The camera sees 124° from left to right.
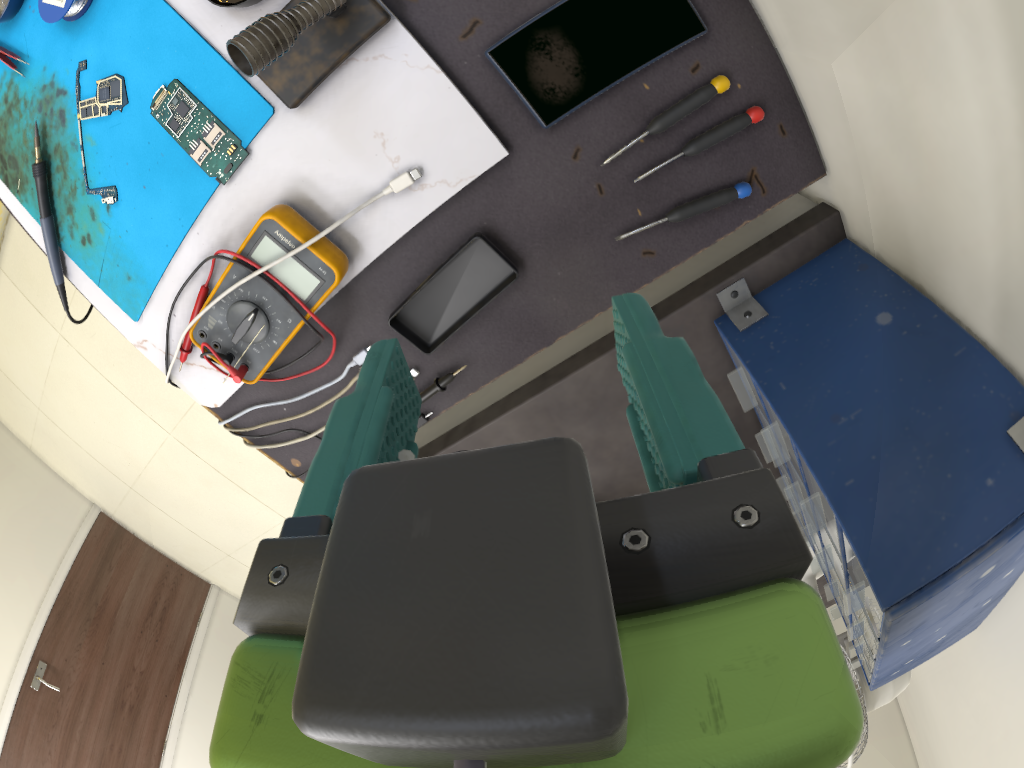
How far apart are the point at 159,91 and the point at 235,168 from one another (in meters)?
0.100

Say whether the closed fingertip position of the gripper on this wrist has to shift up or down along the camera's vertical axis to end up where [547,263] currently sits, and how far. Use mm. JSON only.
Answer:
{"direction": "up", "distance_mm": 85}

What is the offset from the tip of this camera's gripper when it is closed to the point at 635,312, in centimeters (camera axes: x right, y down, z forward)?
(3.7, -1.0, -2.4)

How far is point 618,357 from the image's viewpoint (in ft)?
0.503

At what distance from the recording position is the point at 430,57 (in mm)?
262

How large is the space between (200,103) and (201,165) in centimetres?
5.0

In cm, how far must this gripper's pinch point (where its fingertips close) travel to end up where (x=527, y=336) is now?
25.5

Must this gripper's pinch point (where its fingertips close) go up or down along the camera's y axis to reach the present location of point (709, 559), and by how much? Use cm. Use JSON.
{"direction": "down", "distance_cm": 3.6}

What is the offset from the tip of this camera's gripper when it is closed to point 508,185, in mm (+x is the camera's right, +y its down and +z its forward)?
(-2, -136, 172)

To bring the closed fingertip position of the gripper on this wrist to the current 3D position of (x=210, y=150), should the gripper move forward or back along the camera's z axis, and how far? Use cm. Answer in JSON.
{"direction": "forward", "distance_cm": 12.1}

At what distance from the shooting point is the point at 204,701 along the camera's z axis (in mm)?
1744

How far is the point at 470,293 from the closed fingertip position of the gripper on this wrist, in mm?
235

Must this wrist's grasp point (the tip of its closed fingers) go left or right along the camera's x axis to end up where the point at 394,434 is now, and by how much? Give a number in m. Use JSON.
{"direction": "left", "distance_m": 0.033}

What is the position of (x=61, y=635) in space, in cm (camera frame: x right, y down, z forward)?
(-215.0, 120.1, 128.1)

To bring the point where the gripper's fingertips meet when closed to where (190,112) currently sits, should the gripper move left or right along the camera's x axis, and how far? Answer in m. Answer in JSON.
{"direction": "left", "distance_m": 0.244}

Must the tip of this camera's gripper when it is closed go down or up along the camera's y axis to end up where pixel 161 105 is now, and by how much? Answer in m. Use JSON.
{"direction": "up", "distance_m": 0.205}

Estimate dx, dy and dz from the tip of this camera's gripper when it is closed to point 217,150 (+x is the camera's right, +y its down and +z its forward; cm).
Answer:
(-22.4, -16.7, 12.4)

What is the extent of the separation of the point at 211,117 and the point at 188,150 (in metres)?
0.035

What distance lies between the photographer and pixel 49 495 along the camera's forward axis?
1568 millimetres

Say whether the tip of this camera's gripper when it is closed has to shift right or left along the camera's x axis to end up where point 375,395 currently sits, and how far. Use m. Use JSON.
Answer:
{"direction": "left", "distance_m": 0.038}
